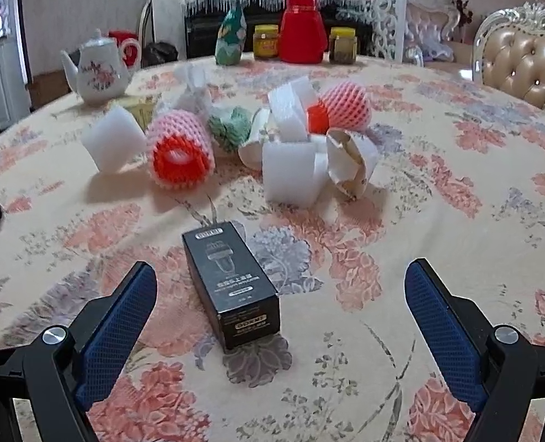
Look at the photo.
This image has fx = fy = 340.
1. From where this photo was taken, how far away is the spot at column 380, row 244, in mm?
288 millimetres.
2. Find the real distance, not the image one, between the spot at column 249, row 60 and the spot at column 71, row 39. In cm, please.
348 centimetres.
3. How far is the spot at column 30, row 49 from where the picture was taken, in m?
2.99 metres.
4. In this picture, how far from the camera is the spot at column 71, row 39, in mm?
3066 millimetres.
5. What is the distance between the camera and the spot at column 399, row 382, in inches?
7 inches.
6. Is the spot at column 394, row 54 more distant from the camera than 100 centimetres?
Yes.
